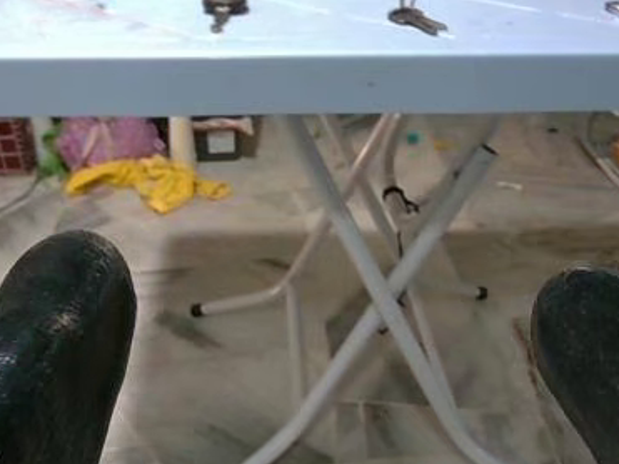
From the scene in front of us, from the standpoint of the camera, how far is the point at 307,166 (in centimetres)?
72.2

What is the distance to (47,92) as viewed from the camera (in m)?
0.466

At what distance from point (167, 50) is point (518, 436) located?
921mm

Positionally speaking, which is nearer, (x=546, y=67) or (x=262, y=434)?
(x=546, y=67)

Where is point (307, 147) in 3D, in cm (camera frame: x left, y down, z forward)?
(0.2, -8.6, 70.8)

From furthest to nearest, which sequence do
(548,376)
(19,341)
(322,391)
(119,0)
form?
(322,391)
(119,0)
(548,376)
(19,341)

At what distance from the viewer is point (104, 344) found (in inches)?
3.48

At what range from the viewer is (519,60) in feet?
1.546

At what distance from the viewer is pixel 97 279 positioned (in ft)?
0.294

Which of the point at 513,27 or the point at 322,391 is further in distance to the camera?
the point at 322,391

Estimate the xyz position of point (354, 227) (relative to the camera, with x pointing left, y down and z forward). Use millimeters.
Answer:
(-50, -4, 773)

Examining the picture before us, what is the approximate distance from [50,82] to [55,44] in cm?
2.8

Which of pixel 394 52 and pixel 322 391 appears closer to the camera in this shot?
pixel 394 52

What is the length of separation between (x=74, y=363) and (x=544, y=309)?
67 mm

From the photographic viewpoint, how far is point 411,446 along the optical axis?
3.598 ft

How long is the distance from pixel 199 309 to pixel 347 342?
534 mm

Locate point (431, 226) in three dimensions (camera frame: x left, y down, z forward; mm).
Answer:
(-144, -6, 815)

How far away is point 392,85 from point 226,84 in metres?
0.114

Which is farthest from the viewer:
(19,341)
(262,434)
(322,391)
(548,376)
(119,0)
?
(262,434)

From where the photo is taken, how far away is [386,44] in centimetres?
47.2

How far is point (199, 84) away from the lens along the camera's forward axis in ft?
1.529

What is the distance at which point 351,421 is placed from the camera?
44.94 inches

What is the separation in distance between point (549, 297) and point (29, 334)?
7.2 centimetres
